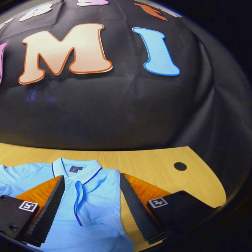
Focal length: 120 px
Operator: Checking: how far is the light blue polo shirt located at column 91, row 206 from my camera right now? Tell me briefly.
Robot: Roughly 18.9 cm from the viewpoint.
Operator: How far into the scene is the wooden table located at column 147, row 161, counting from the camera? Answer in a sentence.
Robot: I'd estimate 40.2 cm.
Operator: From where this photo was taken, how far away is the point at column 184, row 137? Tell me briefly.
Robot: 56.2 cm from the camera.
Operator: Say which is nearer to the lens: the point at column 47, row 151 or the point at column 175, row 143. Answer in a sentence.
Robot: The point at column 47, row 151 is closest.
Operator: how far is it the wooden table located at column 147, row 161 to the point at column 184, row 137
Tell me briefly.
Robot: About 30.6 cm, straight-line.
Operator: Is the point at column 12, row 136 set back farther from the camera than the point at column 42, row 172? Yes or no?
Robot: Yes
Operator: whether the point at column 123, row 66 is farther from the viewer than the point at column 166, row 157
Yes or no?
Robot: No
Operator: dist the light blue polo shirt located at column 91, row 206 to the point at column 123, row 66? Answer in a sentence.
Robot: My estimate is 48.5 cm.
